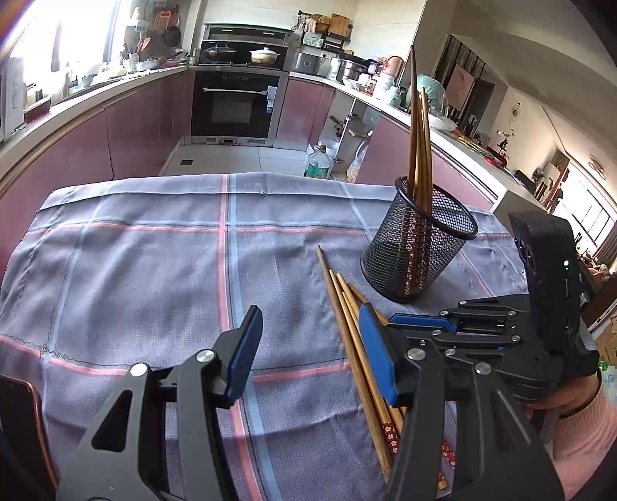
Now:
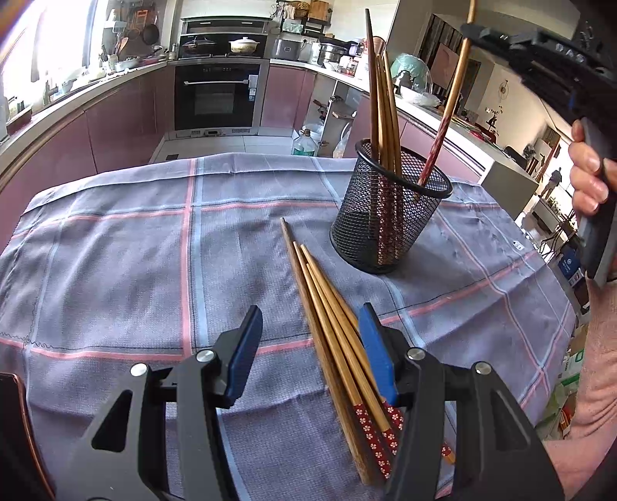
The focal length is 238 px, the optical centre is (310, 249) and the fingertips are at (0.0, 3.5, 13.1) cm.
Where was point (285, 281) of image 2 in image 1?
[322, 308]
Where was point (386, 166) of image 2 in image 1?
[419, 203]
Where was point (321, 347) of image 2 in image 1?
[355, 371]
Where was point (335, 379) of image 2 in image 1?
[367, 400]
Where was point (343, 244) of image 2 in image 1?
[374, 274]
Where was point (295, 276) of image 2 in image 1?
[331, 303]
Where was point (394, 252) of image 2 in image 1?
[419, 283]
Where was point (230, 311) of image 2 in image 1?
[271, 337]
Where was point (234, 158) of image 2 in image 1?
[266, 178]
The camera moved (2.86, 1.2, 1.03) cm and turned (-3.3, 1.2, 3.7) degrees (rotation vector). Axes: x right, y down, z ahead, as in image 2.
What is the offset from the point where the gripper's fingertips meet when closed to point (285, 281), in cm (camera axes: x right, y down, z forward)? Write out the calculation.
Same point in image 1: (322, 308)
Lens distortion: small
With the camera's turn undone = (322, 308) rotated by (3.3, -1.2, -3.7) degrees = (320, 293)
Disparity in x = 320 - 285 = 35 px
Pixels from centre = 320 - 310 = 10 px
Depth = (focal length × move right - pixels from centre × move ahead) / disparity = (238 × 2.86 - 10 × 1.03) / 35 = (680.68 - 10.3) / 35 = 670.38 / 35 = 19.2 cm
Right of the camera = (x - centre x) × depth / focal length = (285 - 310) × 19.2 / 238 = -2.0 cm
Down from the camera = (y - centre y) × depth / focal length = (281 - 249) × 19.2 / 238 = 2.6 cm
Offset = (right, down, depth) - fingertips = (-2.0, 2.6, 19.2) - (0.0, 3.5, 13.1) = (-2.0, -0.9, 6.1) cm
Between the fingers? no
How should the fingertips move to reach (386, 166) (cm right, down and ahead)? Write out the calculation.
Same point in image 1: (419, 203)
Lens distortion: too large to triangulate
Depth by eye ≈ 19.8 cm
Right of the camera ≈ 6.8 cm
Down from the camera ≈ -7.5 cm
Offset = (right, down, depth) - fingertips = (6.8, -7.5, 19.8) - (0.0, 3.5, 13.1) = (6.8, -11.0, 6.7) cm
Between the fingers? no
